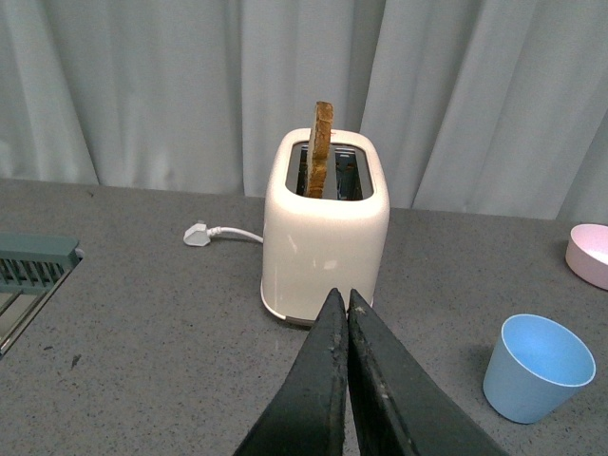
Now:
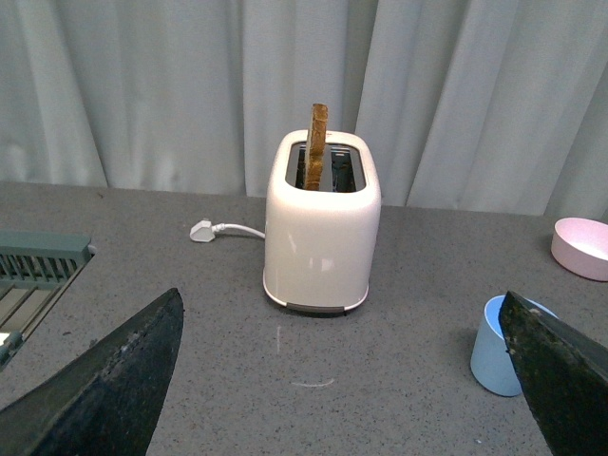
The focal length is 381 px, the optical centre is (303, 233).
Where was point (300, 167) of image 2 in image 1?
[302, 169]
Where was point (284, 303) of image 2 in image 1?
[283, 317]
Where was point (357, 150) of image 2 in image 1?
[363, 151]
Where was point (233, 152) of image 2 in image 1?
[230, 150]
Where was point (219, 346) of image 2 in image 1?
[213, 363]
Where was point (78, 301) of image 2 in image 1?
[62, 311]
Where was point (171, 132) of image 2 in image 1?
[165, 128]
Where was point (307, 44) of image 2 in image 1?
[310, 35]
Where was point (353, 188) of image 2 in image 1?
[359, 194]
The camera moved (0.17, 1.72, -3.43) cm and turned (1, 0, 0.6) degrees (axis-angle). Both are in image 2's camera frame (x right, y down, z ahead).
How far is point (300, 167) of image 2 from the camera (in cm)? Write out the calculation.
In image 1: (302, 169)
Lens distortion: small
Without the rotation = (302, 169) rotated by (-1, 0, -0.6) degrees = (301, 176)
Disparity in y = 176 - 167 = 9 px, too small to triangulate
Depth ≈ 49.0 cm
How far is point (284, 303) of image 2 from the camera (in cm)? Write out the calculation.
In image 1: (283, 317)
Lens distortion: small
Without the rotation = (283, 317) rotated by (-1, 0, -0.6) degrees = (284, 324)
Disparity in y = 324 - 303 = 21 px
Pixels from centre = 324 - 233 = 91 px
Depth = (focal length × move down - pixels from centre × move ahead) / disparity = (381 × 1.72 - 91 × (-3.43)) / 21 = (655.32 - (-312.13)) / 21 = 967.45 / 21 = 46.1 cm
